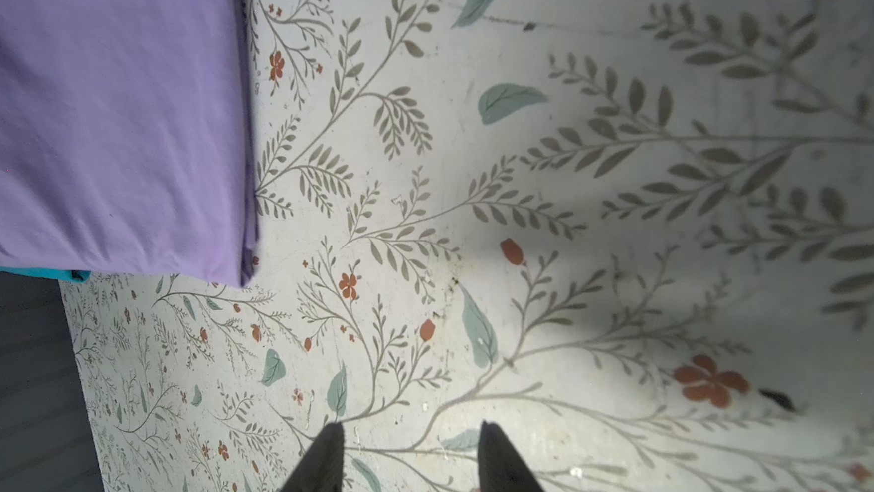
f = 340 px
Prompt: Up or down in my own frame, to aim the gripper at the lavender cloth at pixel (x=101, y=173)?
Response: up

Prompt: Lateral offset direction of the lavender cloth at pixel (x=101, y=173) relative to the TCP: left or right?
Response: left

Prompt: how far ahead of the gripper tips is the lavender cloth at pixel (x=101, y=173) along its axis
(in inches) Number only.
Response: 6.5

